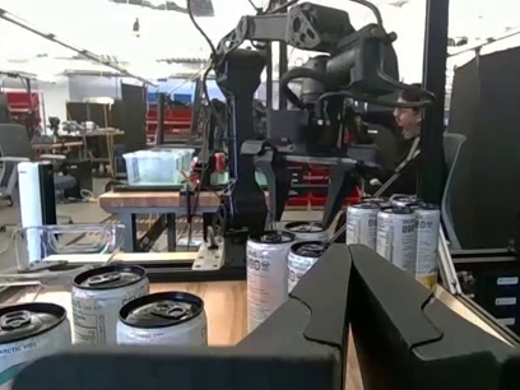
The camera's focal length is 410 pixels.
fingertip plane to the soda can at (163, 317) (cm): 13.0
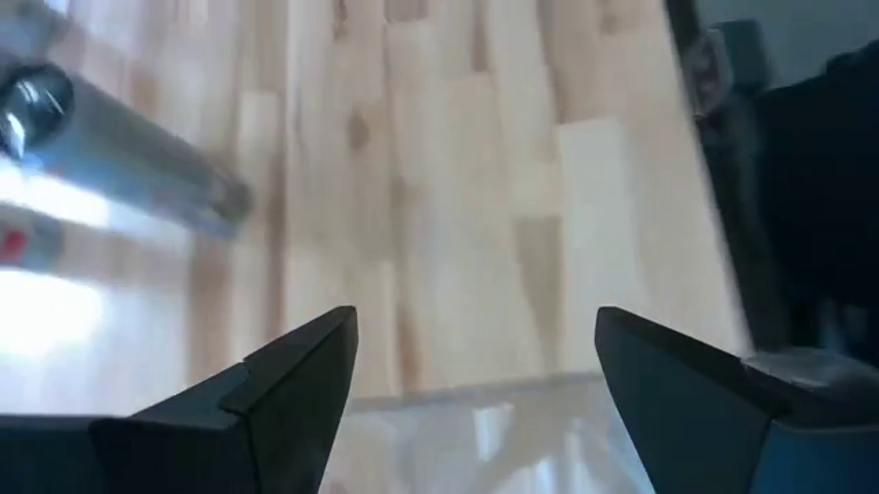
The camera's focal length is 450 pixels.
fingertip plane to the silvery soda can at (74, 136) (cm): 13.6
